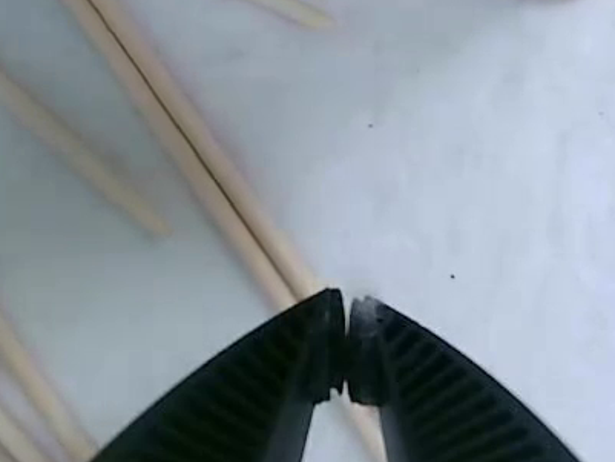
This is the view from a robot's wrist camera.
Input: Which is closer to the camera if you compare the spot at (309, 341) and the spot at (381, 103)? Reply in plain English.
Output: It looks like the spot at (309, 341) is nearer.
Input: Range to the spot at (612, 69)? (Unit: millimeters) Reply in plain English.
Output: I'd estimate 172 millimeters.
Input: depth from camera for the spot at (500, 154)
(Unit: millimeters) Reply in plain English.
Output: Looks like 175 millimeters.
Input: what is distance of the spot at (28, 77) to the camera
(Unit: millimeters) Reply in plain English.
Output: 188 millimeters.
